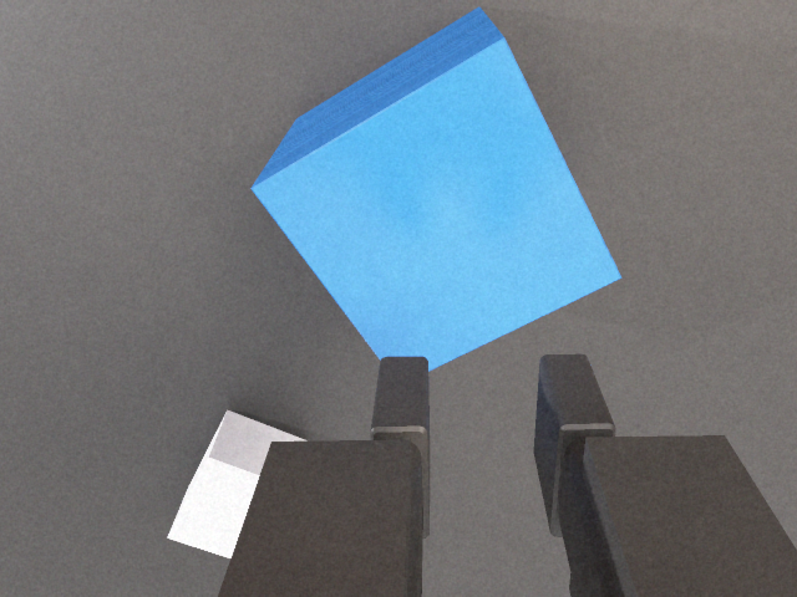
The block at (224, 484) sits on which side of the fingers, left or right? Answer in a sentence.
To reach the block at (224, 484), the hand has to go left.
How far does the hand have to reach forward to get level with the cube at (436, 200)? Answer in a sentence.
Ignoring sideways offset, the cube at (436, 200) is ahead of the fingertips along the gripper's axis by 4.4 cm.
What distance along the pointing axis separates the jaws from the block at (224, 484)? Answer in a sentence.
The along-axis distance from the fingertips to the block at (224, 484) works out to 8.0 cm.
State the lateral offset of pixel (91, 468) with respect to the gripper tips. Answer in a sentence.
I need to move sideways to line up with pixel (91, 468), and the move is 13.6 cm to the left.
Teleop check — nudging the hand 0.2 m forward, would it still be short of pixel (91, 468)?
No
